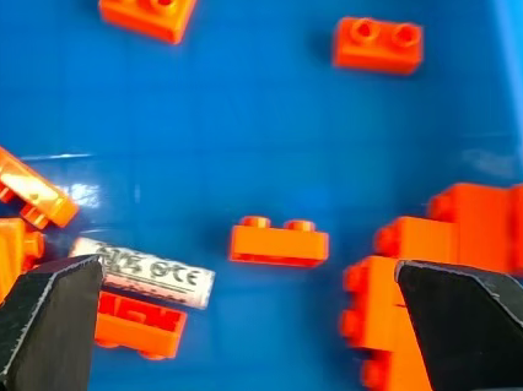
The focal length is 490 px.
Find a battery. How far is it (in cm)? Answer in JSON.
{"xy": [141, 273], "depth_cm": 15.1}
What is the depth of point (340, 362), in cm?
16.1
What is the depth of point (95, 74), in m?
0.175
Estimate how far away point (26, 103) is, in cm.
17.1
